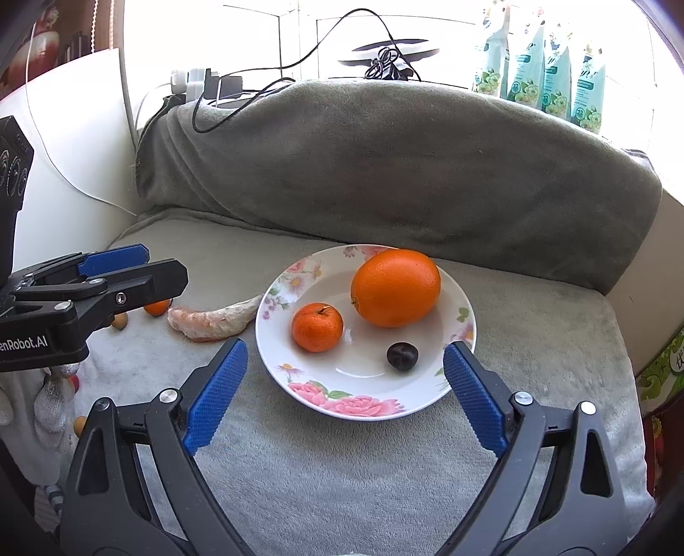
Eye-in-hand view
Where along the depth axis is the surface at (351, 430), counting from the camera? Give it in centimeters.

16.2

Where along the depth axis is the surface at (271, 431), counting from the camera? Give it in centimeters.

16.0

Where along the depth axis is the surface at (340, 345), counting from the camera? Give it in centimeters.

21.3

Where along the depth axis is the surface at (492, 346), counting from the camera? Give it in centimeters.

20.6

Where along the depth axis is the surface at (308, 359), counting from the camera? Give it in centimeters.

19.7

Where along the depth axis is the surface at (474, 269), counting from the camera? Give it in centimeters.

28.7

